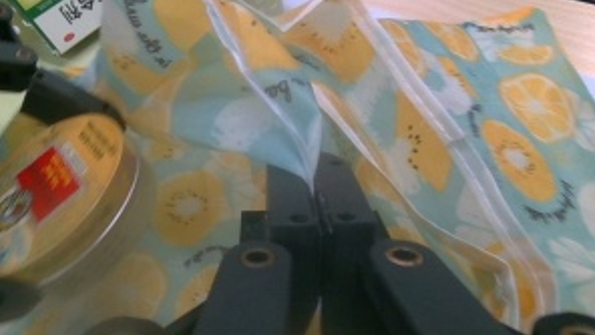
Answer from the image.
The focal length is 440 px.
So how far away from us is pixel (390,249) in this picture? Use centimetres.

It's roughly 7.5cm from the lens.

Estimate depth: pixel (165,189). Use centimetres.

The depth is 15.5cm.

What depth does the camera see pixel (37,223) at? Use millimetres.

It's about 131mm away.

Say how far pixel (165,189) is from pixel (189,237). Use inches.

They're about 0.8in apart.

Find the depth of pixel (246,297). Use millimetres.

Looks like 61mm.

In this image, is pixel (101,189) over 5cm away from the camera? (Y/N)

Y

